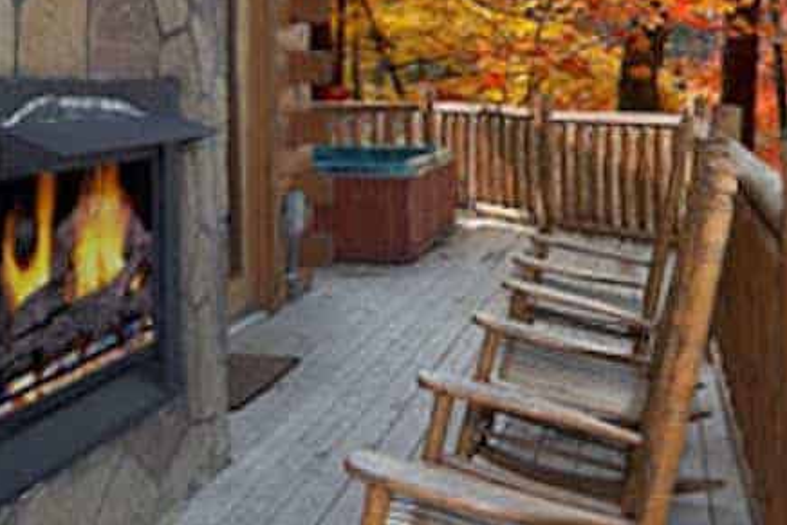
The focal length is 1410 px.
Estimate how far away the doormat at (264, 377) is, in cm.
568.4
